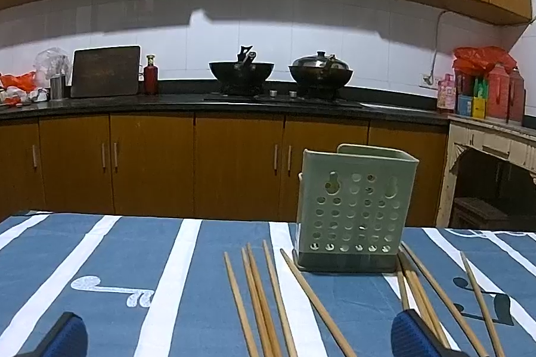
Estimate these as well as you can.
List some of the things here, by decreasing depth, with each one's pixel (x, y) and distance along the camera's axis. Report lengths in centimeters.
wooden cabinet: [238, 159]; 156.8 cm
wooden cabinet: [152, 157]; 156.2 cm
wooden cabinet: [75, 151]; 154.6 cm
wooden cabinet: [300, 135]; 153.3 cm

